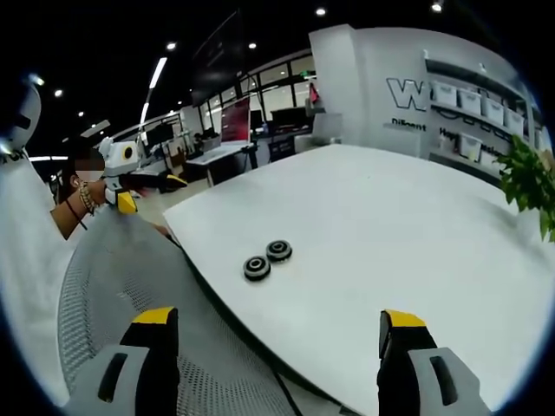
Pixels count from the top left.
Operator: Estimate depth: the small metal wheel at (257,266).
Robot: around 0.274 metres
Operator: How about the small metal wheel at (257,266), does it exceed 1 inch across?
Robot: yes
